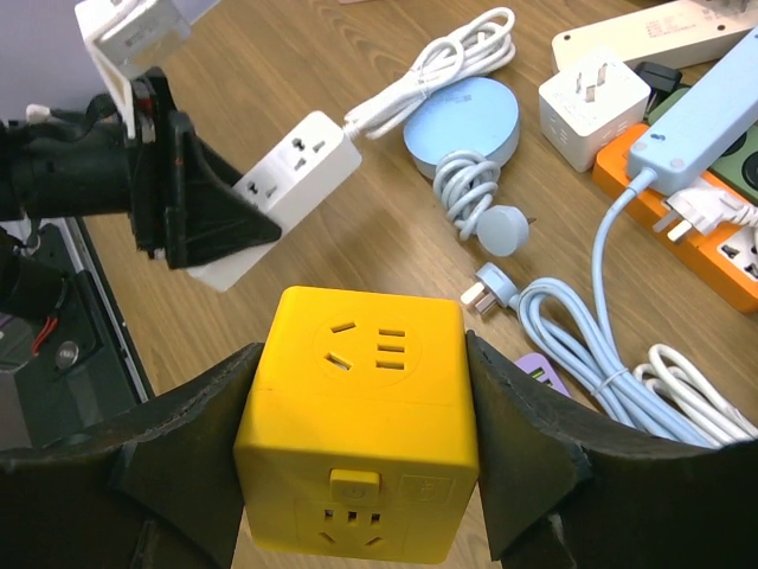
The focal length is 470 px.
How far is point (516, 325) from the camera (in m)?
0.377
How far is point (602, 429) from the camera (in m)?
0.078
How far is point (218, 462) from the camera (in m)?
0.107
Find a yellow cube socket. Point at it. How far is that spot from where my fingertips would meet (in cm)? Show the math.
Where the fingertips would meet: at (364, 348), depth: about 14.9 cm
Yellow cube socket: at (357, 456), depth: about 10.8 cm
Ahead = object depth - fingertip depth = 10.8 - 14.9 = -4.1 cm
Right of the fingertips: about 0.0 cm
Down from the fingertips: about 2.0 cm
Total distance = sqrt(ahead^2 + right^2 + down^2) = sqrt((-4.1)^2 + 0.0^2 + 2.0^2) = 4.6 cm
